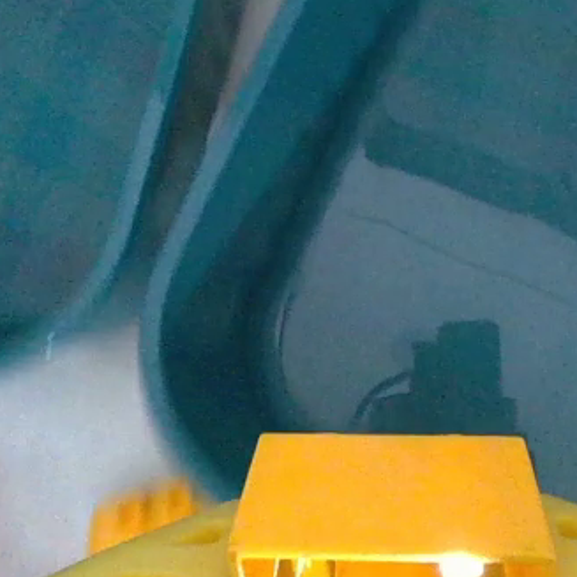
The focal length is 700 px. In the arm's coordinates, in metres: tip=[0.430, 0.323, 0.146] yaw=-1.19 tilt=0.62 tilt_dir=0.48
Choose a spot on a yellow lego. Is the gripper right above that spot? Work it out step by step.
Yellow lego: pixel (387, 532)
Going straight down, the gripper lands at: (389, 539)
Offset right in the picture ≈ 0.002 m
Offset up in the picture ≈ 0.007 m
Picture right, in the arm's axes = (cos(yaw), sin(yaw)) = (cos(-1.19), sin(-1.19)) = (0.372, -0.928)
Picture up, in the arm's axes = (-sin(yaw), cos(yaw)) = (0.928, 0.372)
Move = offset right × picture right + offset up × picture up = 0.002 × (0.372, -0.928) + 0.007 × (0.928, 0.372) = (0.007, 0.001) m
Target = tip + move = (0.430, 0.323) + (0.007, 0.001) = (0.437, 0.324) m
Length of the move = √(0.007² + 0.001²) = 0.007 m
Lined up (within 0.02 m)? 0.007 < 0.02, so yes
